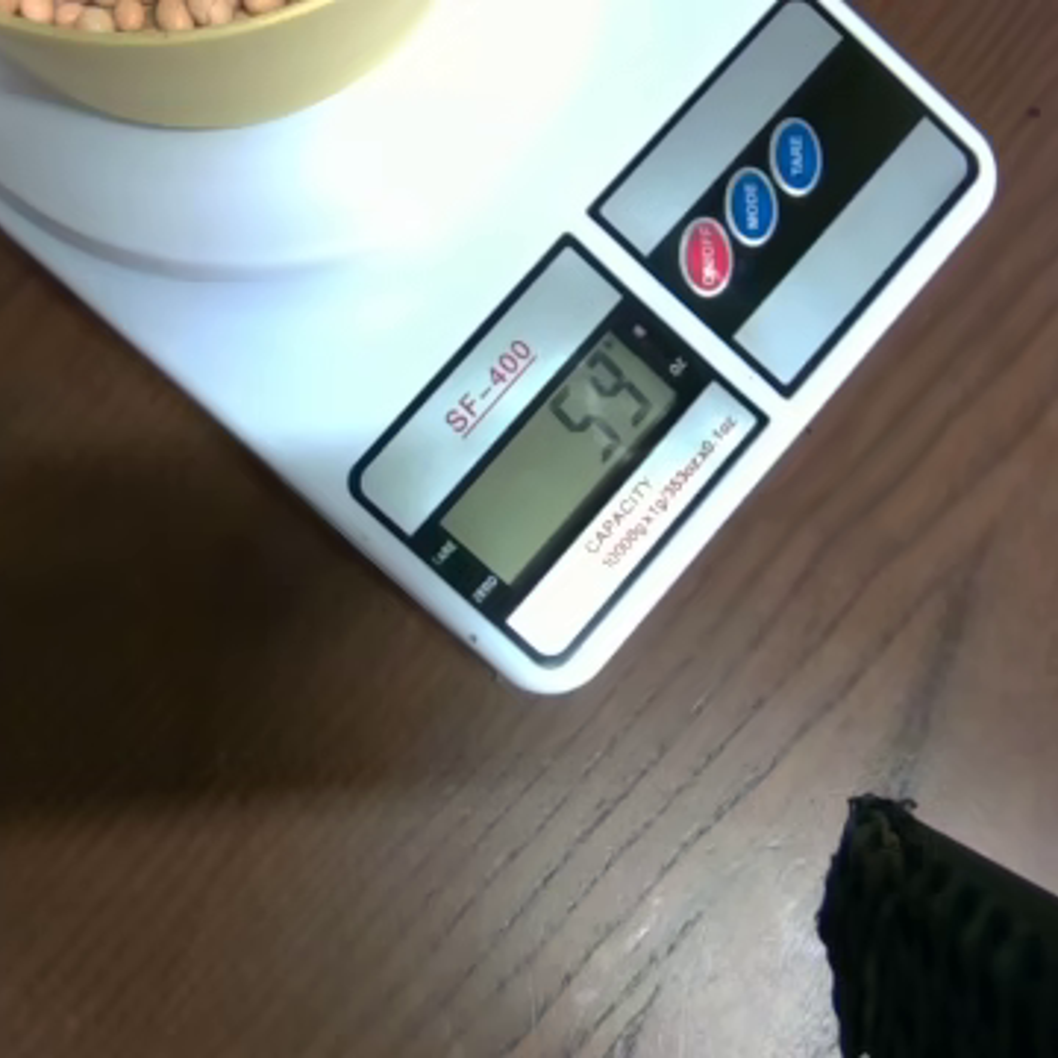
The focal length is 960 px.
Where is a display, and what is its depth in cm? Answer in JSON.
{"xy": [589, 427], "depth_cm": 18.8}
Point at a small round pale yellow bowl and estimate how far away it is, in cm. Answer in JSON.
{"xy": [227, 74], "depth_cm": 14.4}
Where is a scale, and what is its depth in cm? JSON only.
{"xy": [515, 283], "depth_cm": 18.8}
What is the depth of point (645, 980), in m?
0.19
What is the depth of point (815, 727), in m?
0.20
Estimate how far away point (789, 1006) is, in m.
0.19
